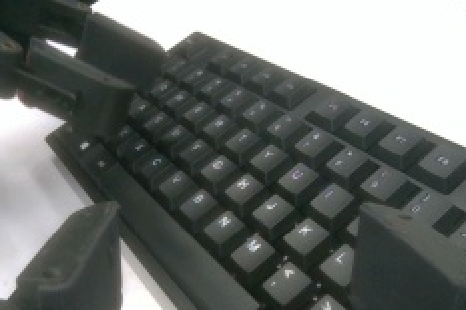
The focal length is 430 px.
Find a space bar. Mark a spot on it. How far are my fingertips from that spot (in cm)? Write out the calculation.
Where the fingertips would meet: pixel (232, 228), depth ~ 11.2 cm
Space bar: pixel (222, 299), depth ~ 16.2 cm
Ahead = object depth - fingertip depth = 16.2 - 11.2 = 5.0 cm
Right of the fingertips ~ 0.0 cm
Down from the fingertips ~ 3.0 cm
Total distance = sqrt(ahead**2 + right**2 + down**2) = sqrt(5.0**2 + 0.0**2 + 3.0**2) = 5.8 cm
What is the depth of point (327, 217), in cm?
16.8
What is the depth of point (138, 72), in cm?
21.5
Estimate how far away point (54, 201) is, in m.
0.255
